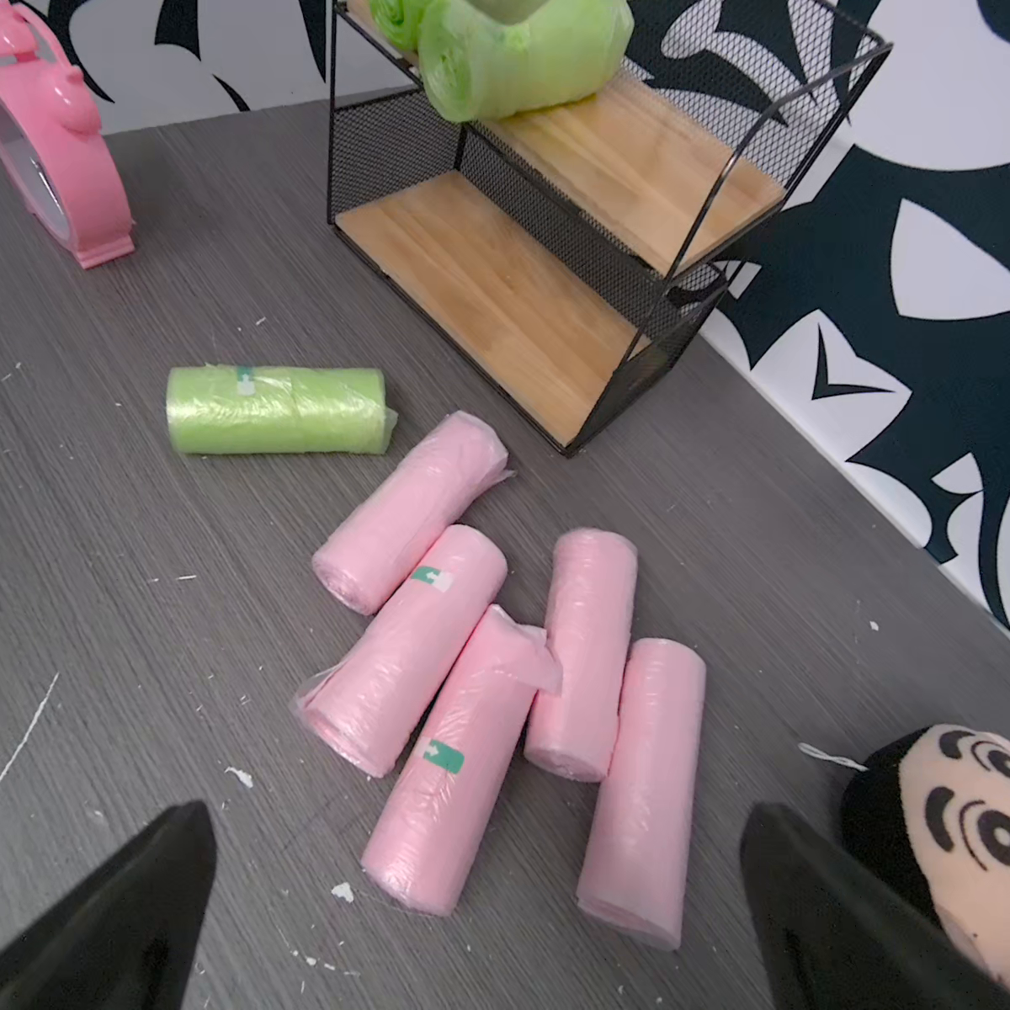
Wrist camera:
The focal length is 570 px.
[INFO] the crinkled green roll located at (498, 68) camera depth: 31 centimeters
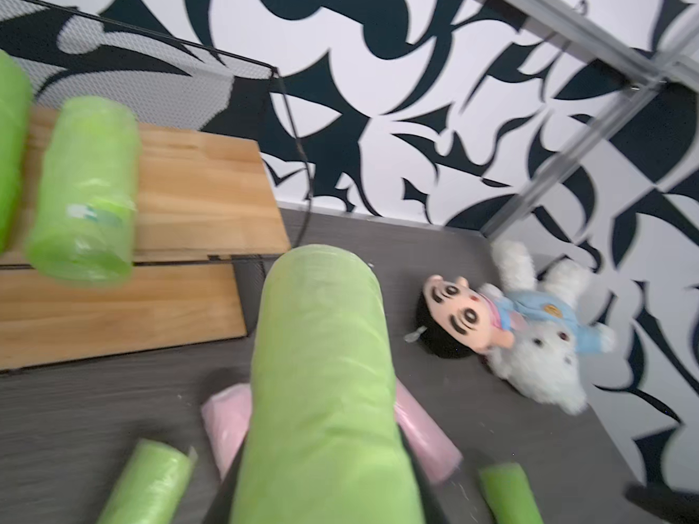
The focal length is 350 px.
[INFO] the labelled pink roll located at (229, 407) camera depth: 34 centimeters
